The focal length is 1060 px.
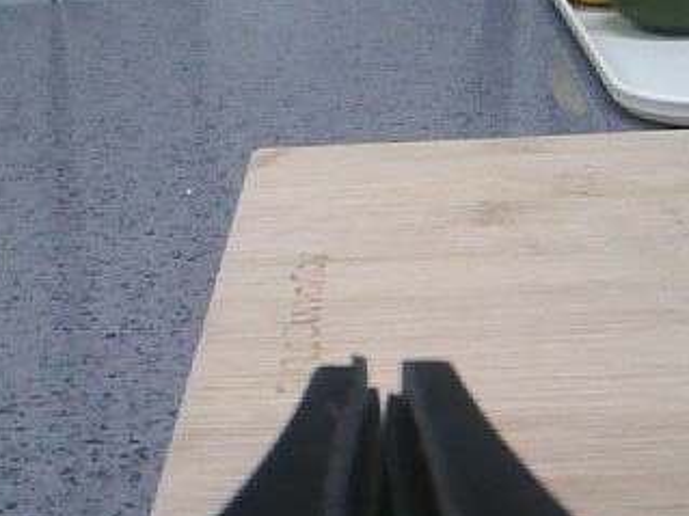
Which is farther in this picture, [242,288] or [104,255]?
[104,255]

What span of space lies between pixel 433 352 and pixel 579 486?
56mm

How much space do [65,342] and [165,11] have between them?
36.6 centimetres

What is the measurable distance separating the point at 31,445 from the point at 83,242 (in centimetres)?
11.0

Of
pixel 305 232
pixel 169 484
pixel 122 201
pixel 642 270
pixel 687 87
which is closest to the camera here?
pixel 169 484

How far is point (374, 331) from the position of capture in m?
0.266

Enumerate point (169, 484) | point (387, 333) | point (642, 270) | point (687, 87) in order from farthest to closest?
point (687, 87)
point (642, 270)
point (387, 333)
point (169, 484)

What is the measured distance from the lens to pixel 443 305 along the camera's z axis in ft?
0.902

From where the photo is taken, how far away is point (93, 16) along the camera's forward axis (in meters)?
0.622

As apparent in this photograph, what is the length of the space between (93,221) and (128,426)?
126 mm

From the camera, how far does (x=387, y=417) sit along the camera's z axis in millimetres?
120

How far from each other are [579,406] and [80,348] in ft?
0.459

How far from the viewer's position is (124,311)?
12.39 inches

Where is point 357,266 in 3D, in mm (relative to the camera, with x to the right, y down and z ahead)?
(4, 2, 296)

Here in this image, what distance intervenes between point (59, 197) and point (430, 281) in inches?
6.62

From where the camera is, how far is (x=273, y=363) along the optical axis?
25.6 centimetres

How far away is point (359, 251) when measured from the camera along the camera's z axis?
30.4cm

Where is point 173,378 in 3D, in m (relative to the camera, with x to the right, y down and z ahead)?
(-0.045, 0.031, 0.282)

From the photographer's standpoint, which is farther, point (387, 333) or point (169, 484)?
point (387, 333)

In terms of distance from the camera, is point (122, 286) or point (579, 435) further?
point (122, 286)

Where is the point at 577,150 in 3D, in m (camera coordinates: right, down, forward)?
(0.081, -0.038, 0.365)

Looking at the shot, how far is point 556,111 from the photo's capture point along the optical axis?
1.461 ft

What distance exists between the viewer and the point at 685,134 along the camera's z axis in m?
0.373
